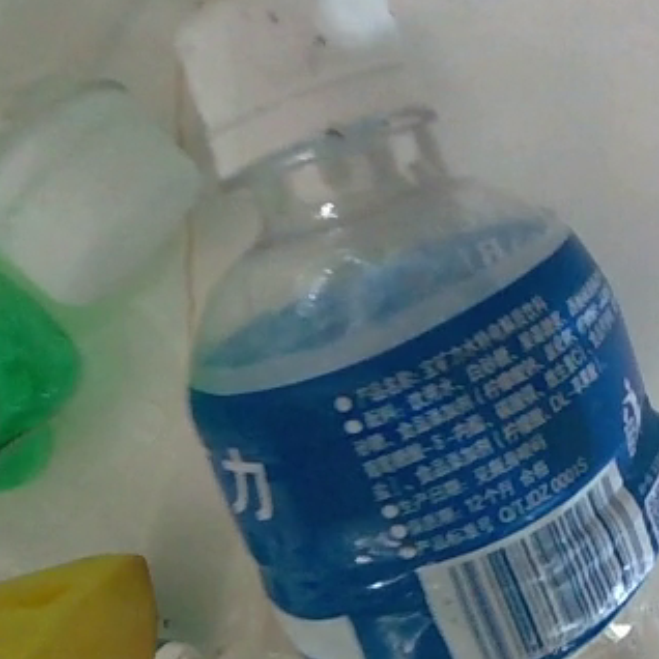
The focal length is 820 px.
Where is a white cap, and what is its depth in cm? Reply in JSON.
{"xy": [94, 187], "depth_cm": 11.5}
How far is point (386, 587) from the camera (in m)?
0.095
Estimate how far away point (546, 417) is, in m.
0.095
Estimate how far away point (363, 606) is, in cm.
9.7
